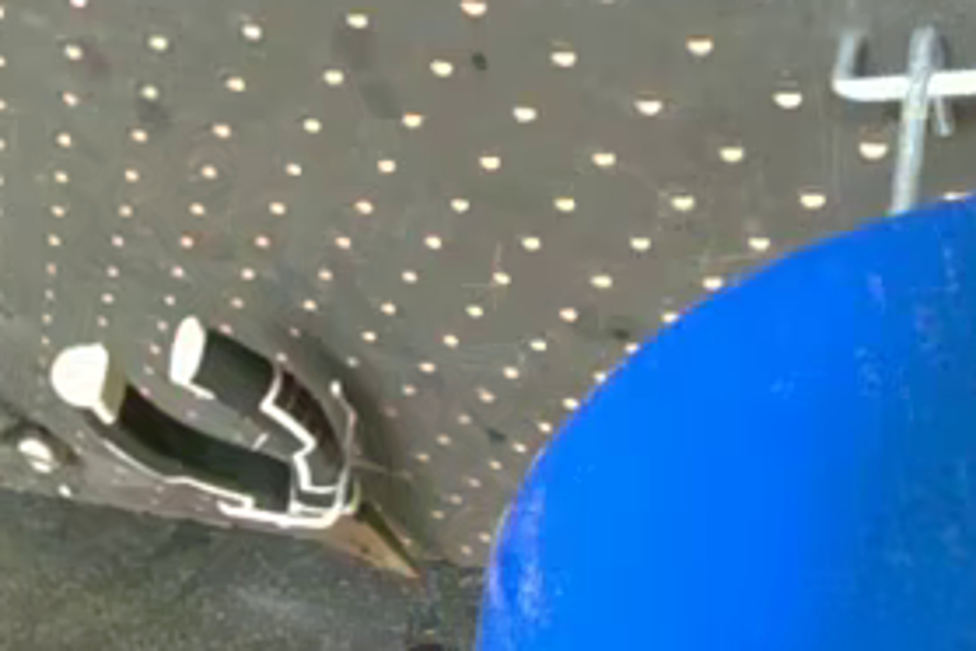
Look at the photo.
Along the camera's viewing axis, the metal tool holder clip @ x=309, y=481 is 0.335 m out.
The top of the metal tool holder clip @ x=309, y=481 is 0.186 m above the table.
